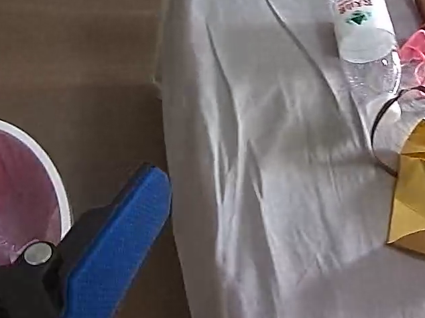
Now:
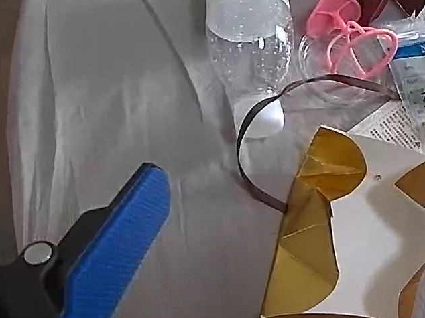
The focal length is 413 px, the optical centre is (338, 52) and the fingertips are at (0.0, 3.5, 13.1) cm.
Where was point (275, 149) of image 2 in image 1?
[384, 135]
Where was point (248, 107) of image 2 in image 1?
[381, 103]
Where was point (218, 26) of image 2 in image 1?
[351, 49]
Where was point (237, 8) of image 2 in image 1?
[368, 38]
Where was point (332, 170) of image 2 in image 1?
[423, 149]
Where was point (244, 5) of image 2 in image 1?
[372, 37]
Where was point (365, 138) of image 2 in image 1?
out of view
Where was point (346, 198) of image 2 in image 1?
out of view
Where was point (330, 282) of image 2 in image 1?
out of view
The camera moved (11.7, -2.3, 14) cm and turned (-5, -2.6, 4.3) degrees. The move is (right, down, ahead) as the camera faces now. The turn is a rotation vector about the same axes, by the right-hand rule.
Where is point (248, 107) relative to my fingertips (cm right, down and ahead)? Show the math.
Same point in image 1: (381, 103)
Lens distortion: small
Corrected for the turn = (381, 103) rotated by (5, 2.6, -4.3) degrees = (402, 63)
Shift in x = 402 − 248 = 154 px
Pixels from centre = 402 − 338 = 64 px
Depth = (focal length × move right − pixels from centre × move ahead) / shift = (413 × 11.7 − 64 × 14) / 154 = (4832.1 − 896) / 154 = 3936.1 / 154 = 25.6 cm
Right of the camera ≈ -5.7 cm
Down from the camera ≈ 3.5 cm
Offset = (right, down, depth) − fingertips = (-5.7, 3.5, 25.6) − (0.0, 3.5, 13.1) = (-5.7, 0.0, 12.5) cm
Would closing now pinch that exact spot? no
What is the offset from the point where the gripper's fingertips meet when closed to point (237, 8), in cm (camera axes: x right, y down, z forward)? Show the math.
Same point in image 1: (368, 38)
Lens distortion: small
Corrected for the turn = (368, 38) rotated by (5, 2.6, -4.3) degrees = (385, -1)
Shift in x = 385 − 237 = 148 px
Pixels from centre = 385 − 338 = 47 px
Depth = (focal length × move right − pixels from centre × move ahead) / shift = (413 × 11.7 − 47 × 14) / 148 = (4832.1 − 658) / 148 = 4174.1 / 148 = 28.2 cm
Right of the camera = (x − centre x) × depth / focal length = (237 − 338) × 28.2 / 413 = -6.9 cm
Down from the camera = (y − centre y) × depth / focal length = (8 − 52) × 28.2 / 413 = -3.0 cm
Offset = (right, down, depth) − fingertips = (-6.9, -3.0, 28.2) − (0.0, 3.5, 13.1) = (-6.9, -6.5, 15.1) cm
Would closing now pinch that exact spot? no
